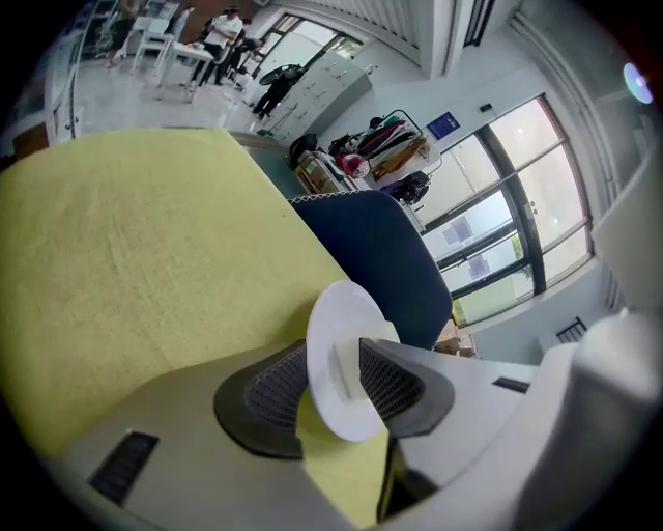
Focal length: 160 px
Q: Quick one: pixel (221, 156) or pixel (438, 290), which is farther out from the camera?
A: Pixel (438, 290)
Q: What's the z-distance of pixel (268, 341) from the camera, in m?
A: 0.101 metres
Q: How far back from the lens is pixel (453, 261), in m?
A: 2.627 metres
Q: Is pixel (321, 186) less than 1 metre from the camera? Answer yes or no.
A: No
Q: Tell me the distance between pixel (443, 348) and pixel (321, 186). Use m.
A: 3.330 metres
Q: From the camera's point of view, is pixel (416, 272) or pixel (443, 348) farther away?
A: Pixel (443, 348)
